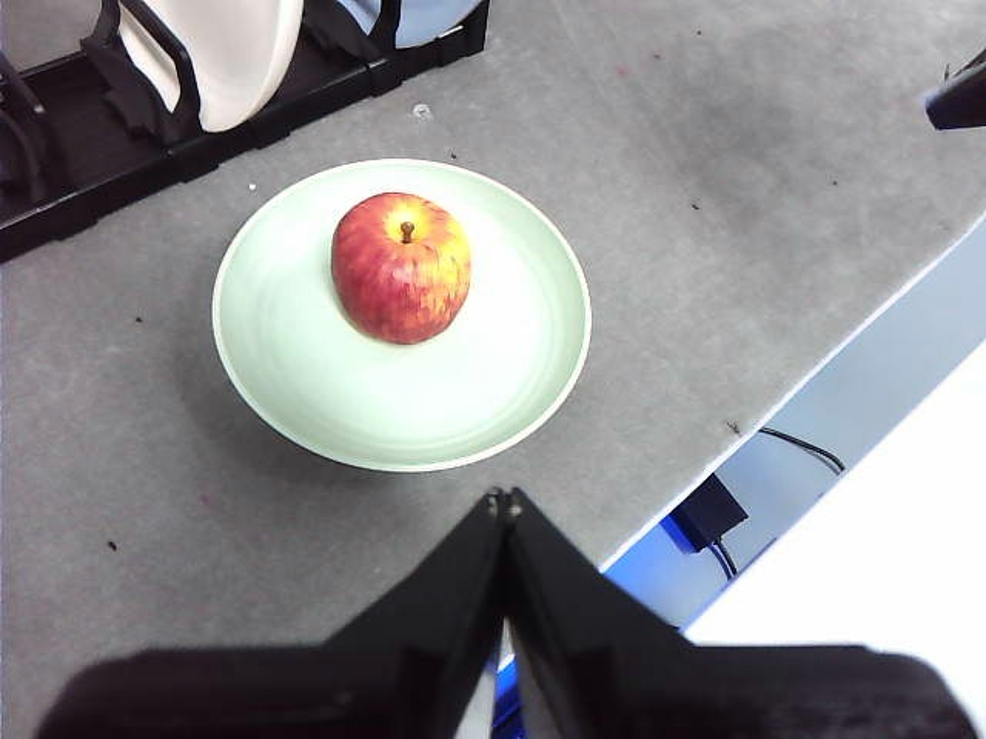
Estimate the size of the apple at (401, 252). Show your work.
Actual size ~ 7.7 cm
Opposite edges: (401, 193), (401, 342)
Apparent size = 342 - 193 = 149 px
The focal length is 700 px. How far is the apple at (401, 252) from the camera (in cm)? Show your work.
Depth = focal length * actual size / apparent size = 700 * 7.7 / 149 = 36.2 cm
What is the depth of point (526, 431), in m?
0.354
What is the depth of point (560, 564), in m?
0.098
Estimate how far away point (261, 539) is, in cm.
33.3
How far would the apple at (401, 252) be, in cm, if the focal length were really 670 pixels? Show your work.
Depth = focal length * actual size / apparent size = 670 * 7.7 / 149 = 34.6 cm
